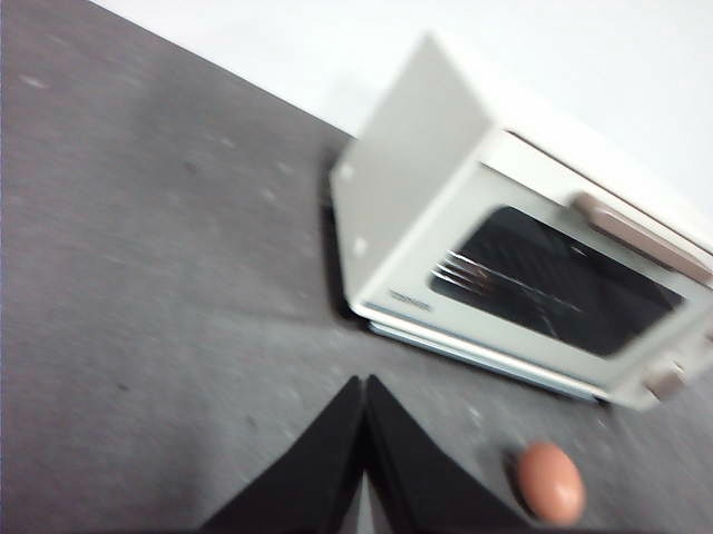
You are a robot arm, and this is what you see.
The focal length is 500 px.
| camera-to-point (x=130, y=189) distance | 0.395 metres |
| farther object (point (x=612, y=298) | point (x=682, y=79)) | point (x=682, y=79) |
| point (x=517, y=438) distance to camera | 0.434 metres |
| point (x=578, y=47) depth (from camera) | 0.705 metres |
